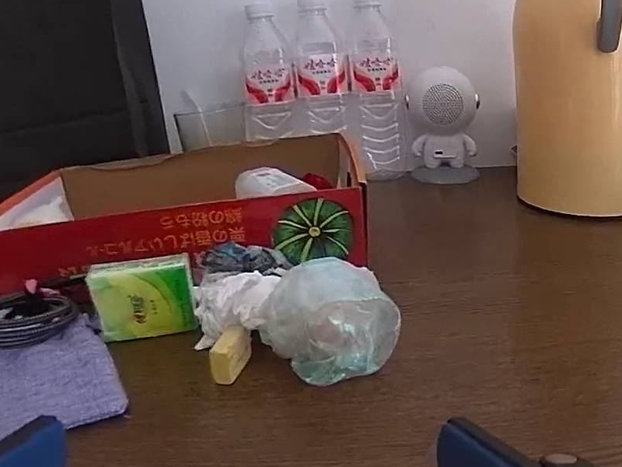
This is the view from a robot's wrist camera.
**Does the green tissue pack at x=138, y=298 measure wider than 0.05 metres across? (Y/N)**
Y

